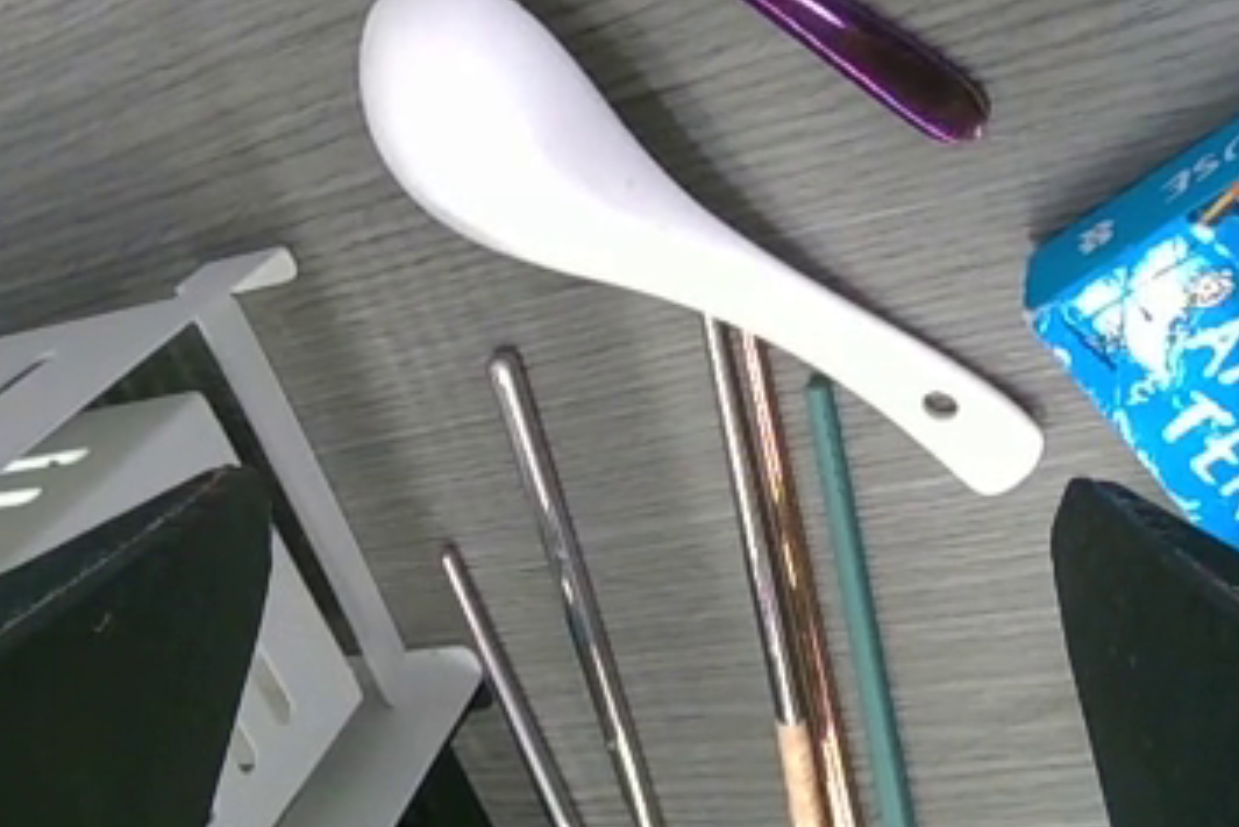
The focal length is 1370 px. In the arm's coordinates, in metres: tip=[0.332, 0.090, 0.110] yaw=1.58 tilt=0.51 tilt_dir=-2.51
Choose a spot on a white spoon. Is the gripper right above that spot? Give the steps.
White spoon: pixel (490, 127)
Going straight down, the gripper lands at: (840, 201)
Error right in the image ≈ -0.055 m
Error up in the image ≈ 0.013 m
Image right, in the arm's axes = (cos(yaw), sin(yaw)) = (cos(1.58), sin(1.58)) = (-0.009, 1.000)
Image up, in the arm's axes = (-sin(yaw), cos(yaw)) = (-1.000, -0.009)
Move = error right × image right + error up × image up = -0.055 × (-0.009, 1.000) + 0.013 × (-1.000, -0.009) = (-0.013, -0.055) m
Target = tip + move = (0.332, 0.090) + (-0.013, -0.055) = (0.319, 0.035) m
Distance to move = √((-0.013)² + (-0.055)²) = 0.057 m
Lined up (within 0.02 m)? 0.057 ≥ 0.02, so no
